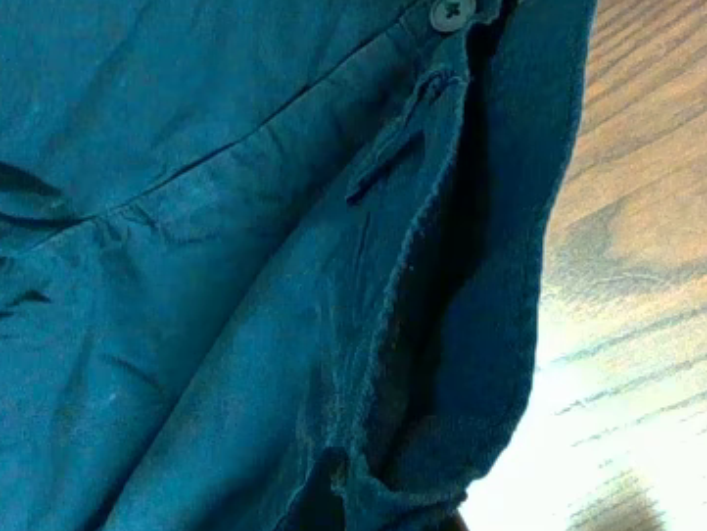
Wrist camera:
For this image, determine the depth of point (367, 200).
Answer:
roughly 28.1 centimetres
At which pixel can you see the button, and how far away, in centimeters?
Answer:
(451, 6), 25.9 centimetres
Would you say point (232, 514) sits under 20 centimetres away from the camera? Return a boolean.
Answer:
false
